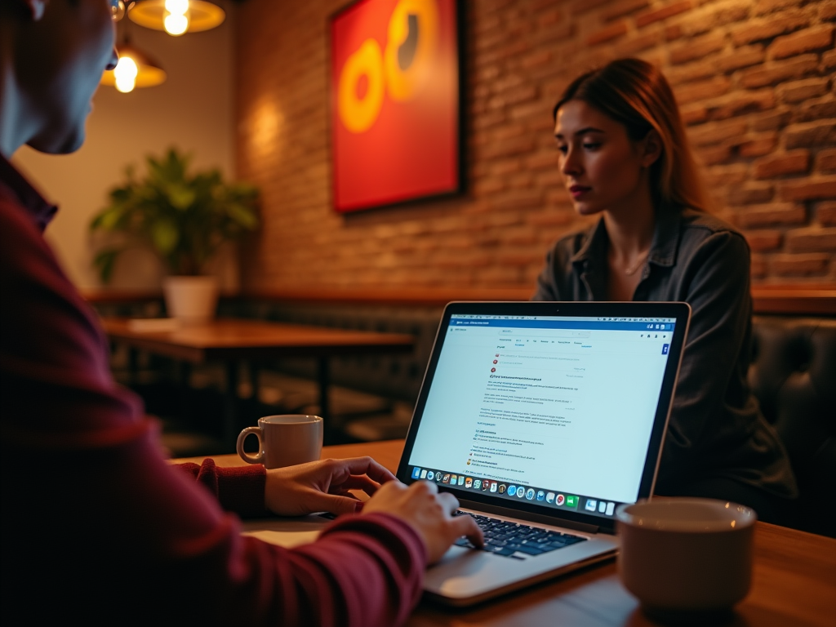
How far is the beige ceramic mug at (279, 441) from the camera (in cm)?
102.9
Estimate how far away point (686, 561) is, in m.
0.575
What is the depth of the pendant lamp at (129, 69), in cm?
386.0
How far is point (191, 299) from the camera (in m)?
4.523
